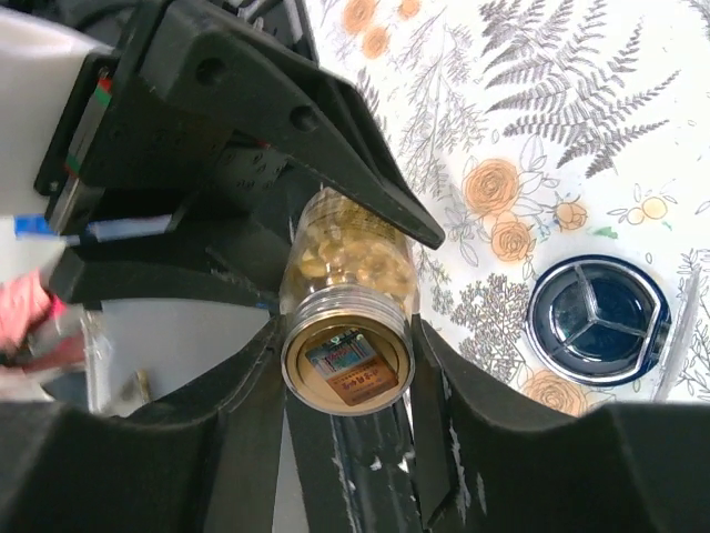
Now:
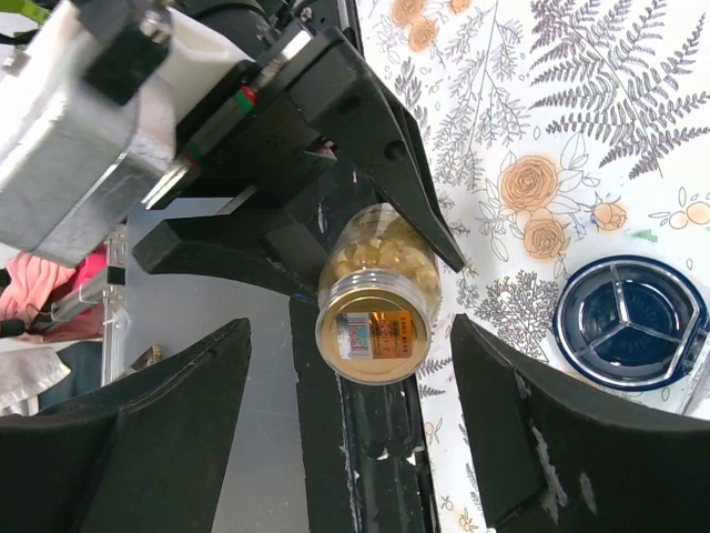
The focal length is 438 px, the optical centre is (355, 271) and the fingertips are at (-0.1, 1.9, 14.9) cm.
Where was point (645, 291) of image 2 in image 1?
[610, 288]
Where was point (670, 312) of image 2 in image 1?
[635, 306]
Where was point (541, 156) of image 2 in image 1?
[502, 159]
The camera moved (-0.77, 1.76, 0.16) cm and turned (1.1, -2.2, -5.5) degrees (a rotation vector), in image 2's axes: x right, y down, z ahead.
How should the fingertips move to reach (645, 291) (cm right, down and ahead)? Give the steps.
In image 1: (610, 288)
Lens distortion: small
Without the rotation = (610, 288) rotated by (-1.1, 2.2, 5.5) degrees = (630, 323)
Parallax in y = 323 - 291 = 32 px
Pixels from centre = 323 - 271 = 52 px
Depth = (focal length * move down - pixels from centre * move ahead) / parallax = (438 * 1.76 - 52 * 0.16) / 32 = (770.88 - 8.32) / 32 = 762.56 / 32 = 23.8 cm
Right of the camera: about 16.0 cm
Down from the camera: about 1.1 cm
From the fingertips = (right, down, depth) - fingertips = (16.0, 1.1, 23.8) - (-0.1, 1.9, 14.9) = (16.1, -0.8, 8.9) cm
Between the fingers? no
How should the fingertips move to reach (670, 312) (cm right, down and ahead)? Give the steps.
In image 1: (635, 306)
Lens distortion: small
Without the rotation = (635, 306) rotated by (-1.1, 2.2, 5.5) degrees = (655, 344)
Parallax in y = 344 - 312 = 32 px
Pixels from centre = 344 - 271 = 73 px
Depth = (focal length * move down - pixels from centre * move ahead) / parallax = (438 * 1.76 - 73 * 0.16) / 32 = (770.88 - 11.68) / 32 = 759.2 / 32 = 23.7 cm
Right of the camera: about 17.3 cm
Down from the camera: about 2.3 cm
From the fingertips = (right, down, depth) - fingertips = (17.3, 2.3, 23.7) - (-0.1, 1.9, 14.9) = (17.4, 0.4, 8.8) cm
Between the fingers? no
